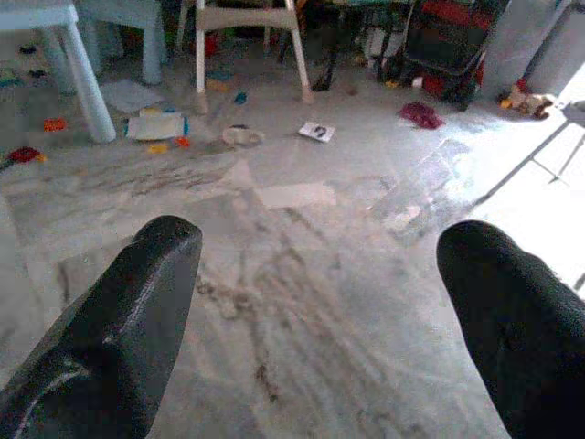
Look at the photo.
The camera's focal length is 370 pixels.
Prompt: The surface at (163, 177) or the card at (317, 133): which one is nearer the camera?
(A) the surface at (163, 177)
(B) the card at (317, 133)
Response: A

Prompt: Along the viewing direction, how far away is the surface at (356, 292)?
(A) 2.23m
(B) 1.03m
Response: B

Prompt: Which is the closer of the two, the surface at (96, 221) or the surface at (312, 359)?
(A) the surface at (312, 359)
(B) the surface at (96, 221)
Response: A

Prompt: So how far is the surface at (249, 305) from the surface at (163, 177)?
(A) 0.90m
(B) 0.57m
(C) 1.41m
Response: B

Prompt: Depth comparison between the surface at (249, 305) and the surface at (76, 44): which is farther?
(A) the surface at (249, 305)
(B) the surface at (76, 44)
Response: B

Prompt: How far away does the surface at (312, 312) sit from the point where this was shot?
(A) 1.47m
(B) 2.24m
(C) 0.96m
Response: C

